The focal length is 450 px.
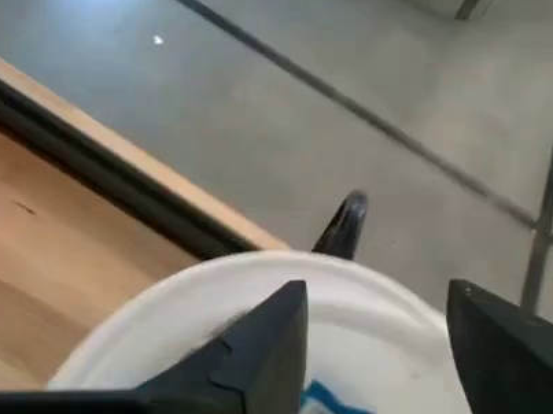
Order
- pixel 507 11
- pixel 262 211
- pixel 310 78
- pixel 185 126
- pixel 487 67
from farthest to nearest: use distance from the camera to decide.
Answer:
pixel 507 11
pixel 487 67
pixel 310 78
pixel 185 126
pixel 262 211

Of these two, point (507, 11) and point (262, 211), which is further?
point (507, 11)

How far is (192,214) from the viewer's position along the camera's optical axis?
0.28 metres

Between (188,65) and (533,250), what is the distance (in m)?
1.47

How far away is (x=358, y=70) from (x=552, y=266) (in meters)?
1.14

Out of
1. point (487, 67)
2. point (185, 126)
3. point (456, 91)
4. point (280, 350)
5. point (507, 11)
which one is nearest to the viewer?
point (280, 350)

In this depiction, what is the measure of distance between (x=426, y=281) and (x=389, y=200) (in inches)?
12.64

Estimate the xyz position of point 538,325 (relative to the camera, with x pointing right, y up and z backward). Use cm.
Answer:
(4.7, -2.1, -7.3)

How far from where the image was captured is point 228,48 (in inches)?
70.26

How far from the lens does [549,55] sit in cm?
259.6

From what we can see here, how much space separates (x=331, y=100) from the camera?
177.6cm

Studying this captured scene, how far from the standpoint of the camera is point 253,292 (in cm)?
15.7

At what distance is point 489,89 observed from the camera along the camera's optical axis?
7.105 ft

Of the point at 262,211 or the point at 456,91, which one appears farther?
the point at 456,91

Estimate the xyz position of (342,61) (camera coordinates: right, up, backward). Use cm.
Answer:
(29.3, 63.8, -194.5)

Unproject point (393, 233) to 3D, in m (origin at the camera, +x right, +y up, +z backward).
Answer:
(0.397, -0.090, -1.470)

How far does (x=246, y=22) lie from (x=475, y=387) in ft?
6.57

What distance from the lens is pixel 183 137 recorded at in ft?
4.86

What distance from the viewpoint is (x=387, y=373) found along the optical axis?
16.3cm

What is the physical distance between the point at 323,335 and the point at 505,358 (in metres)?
0.10

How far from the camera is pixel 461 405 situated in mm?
145

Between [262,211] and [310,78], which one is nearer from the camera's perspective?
[262,211]

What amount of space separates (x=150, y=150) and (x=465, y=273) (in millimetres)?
1100
